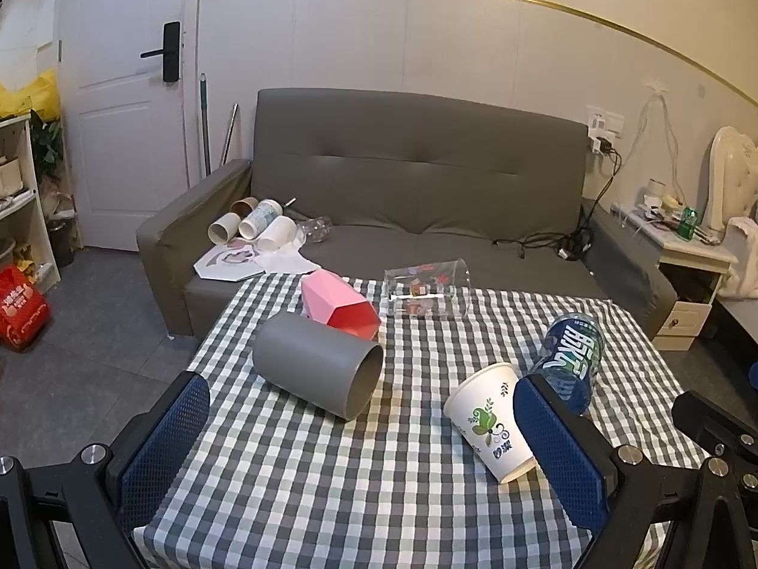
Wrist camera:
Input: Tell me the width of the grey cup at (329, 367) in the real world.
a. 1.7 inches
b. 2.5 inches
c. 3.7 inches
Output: b
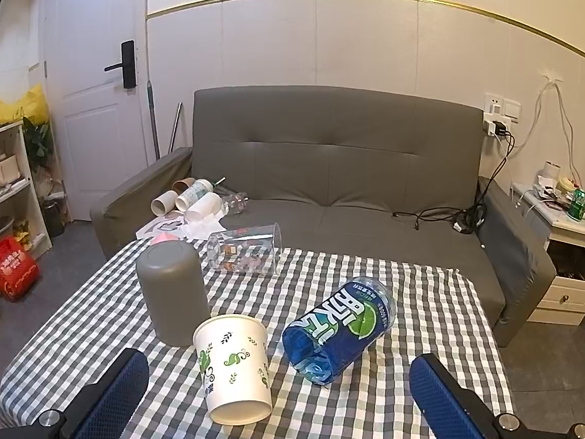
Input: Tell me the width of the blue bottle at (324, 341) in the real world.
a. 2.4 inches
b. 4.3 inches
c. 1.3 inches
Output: a
